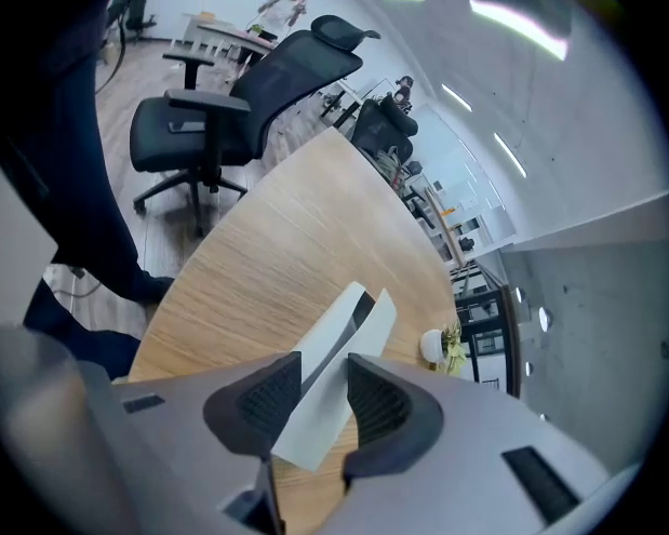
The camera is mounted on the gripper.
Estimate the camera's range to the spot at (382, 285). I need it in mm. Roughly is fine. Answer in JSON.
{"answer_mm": 251}
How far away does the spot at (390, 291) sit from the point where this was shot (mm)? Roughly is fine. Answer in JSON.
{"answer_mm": 264}
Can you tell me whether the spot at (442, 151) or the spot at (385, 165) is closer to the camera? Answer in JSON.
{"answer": "spot at (385, 165)"}
